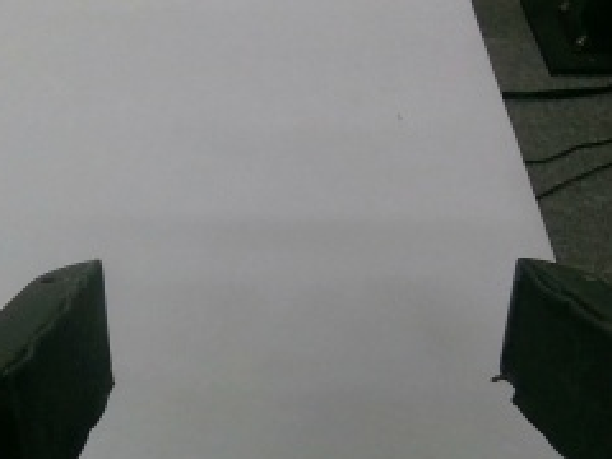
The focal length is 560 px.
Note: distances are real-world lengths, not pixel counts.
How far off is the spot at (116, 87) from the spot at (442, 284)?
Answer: about 5.8 inches
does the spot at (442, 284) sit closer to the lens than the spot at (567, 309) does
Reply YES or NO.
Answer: NO
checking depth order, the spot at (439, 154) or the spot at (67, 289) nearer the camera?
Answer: the spot at (67, 289)
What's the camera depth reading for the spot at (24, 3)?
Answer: about 10.1 inches
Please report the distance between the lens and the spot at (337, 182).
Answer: about 7.6 inches
